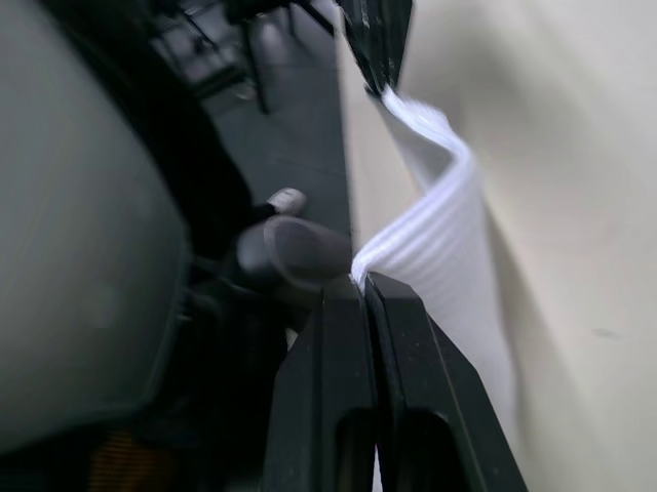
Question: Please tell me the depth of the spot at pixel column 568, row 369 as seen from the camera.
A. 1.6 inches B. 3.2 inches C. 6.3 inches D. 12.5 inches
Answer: C.

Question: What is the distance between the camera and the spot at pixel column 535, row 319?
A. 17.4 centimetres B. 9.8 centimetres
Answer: A.

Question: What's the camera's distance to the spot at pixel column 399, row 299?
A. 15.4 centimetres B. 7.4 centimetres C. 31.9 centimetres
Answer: B.

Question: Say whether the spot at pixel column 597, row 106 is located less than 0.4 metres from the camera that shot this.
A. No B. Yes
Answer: B.

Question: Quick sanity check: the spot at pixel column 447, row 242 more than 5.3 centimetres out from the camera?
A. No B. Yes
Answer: B.

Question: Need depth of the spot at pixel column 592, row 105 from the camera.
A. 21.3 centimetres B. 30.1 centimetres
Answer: A.

